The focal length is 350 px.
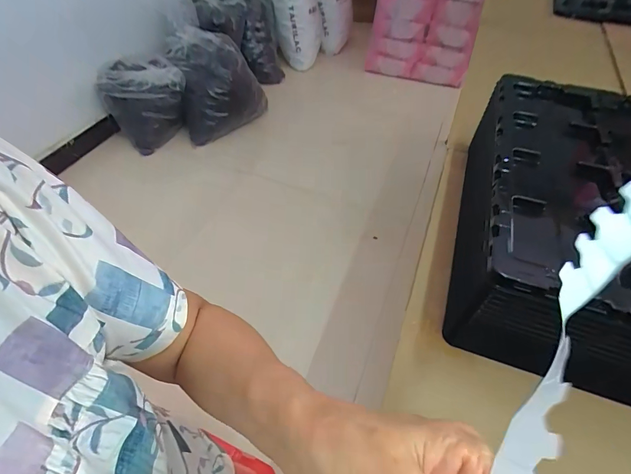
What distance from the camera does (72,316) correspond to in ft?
0.690

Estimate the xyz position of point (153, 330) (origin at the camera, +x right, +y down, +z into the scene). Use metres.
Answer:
(-0.130, 0.075, 0.282)

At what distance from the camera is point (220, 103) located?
1615 mm

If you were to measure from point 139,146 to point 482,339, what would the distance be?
1703mm

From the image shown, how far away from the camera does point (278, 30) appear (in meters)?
2.216

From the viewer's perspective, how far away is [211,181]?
1815 mm

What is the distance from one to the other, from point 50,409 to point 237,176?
5.325 ft

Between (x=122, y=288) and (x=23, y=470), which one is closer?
(x=23, y=470)

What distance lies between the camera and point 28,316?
0.183 meters

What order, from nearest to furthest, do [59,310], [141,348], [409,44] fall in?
[59,310] < [141,348] < [409,44]

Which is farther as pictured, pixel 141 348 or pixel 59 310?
pixel 141 348

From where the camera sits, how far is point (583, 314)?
27.1 cm

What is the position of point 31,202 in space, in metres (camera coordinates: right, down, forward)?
(-0.160, -0.019, 0.197)

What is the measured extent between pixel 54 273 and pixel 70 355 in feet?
0.157

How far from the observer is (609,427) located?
1.015ft

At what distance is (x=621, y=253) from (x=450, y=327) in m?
0.204

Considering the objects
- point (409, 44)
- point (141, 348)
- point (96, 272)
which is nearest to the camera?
point (96, 272)

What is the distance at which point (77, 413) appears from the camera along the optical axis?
0.669 feet

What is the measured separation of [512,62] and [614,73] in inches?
9.13

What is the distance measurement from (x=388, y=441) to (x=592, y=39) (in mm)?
1138

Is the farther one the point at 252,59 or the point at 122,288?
the point at 252,59

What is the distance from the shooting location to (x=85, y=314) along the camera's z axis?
217 millimetres

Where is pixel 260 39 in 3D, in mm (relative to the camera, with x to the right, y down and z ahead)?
(-284, -1007, 1789)
